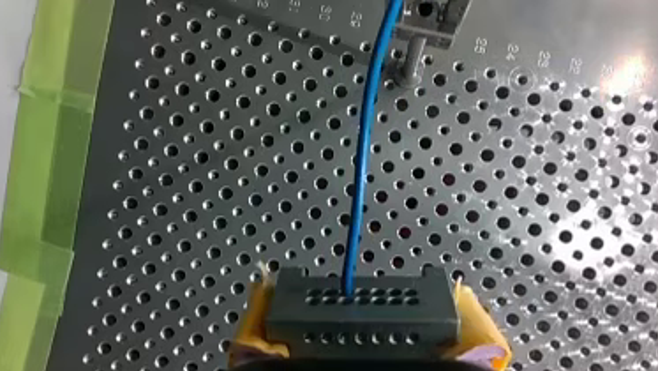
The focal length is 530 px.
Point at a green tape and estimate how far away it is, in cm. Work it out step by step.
Location: (71, 22)
Opposite edges: (5, 204), (76, 215)
Apparent span = √((76 − 5)² + (215 − 204)²) = 72 px
Physical span ≈ 4.9 cm
Depth = focal length × physical span ÷ apparent span = 530 × 4.9 ÷ 72 = 36.1 cm
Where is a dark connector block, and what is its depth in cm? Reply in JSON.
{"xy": [396, 322], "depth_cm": 10.8}
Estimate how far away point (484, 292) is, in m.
0.346
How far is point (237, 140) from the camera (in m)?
0.345
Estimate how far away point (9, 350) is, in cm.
36.4
